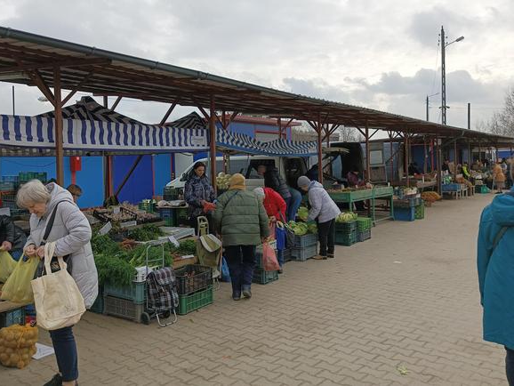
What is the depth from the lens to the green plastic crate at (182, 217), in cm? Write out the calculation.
Opposite edges: (183, 207), (183, 225)
Real span parallel to the image plane ~ 38.3 cm
Span in the image = 225 - 207 = 18 px
Focal length ~ 470 px
Depth = focal length * real span / span in the image = 470 * 38.3 / 18 = 1000.1 cm
